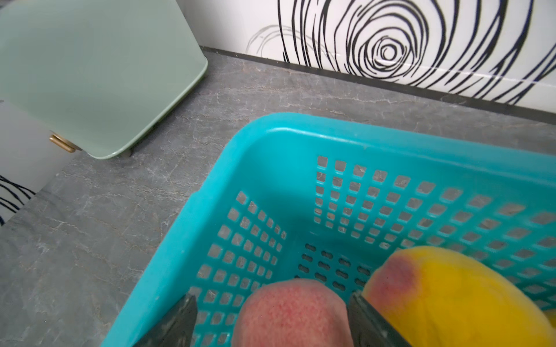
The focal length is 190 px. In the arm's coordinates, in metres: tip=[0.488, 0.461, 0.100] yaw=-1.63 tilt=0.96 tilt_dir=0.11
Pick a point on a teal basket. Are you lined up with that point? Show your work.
Teal basket: at (319, 194)
Where the gripper would land, going straight down: (278, 283)
Offset right in the picture ≈ 0.027 m
Offset up in the picture ≈ 0.054 m
Picture right, in the arm's axes = (cos(yaw), sin(yaw)) = (cos(-1.63), sin(-1.63)) = (-0.059, -0.998)
Picture up, in the arm's axes = (-sin(yaw), cos(yaw)) = (0.998, -0.059)
Move = offset right × picture right + offset up × picture up = 0.027 × (-0.059, -0.998) + 0.054 × (0.998, -0.059) = (0.052, -0.030) m
Goal = tip + move = (0.488, 0.461) + (0.052, -0.030) = (0.540, 0.431) m
Distance to move = √(0.052² + (-0.030)²) = 0.060 m
Lined up (within 0.02 m)? 0.060 ≥ 0.02, so no
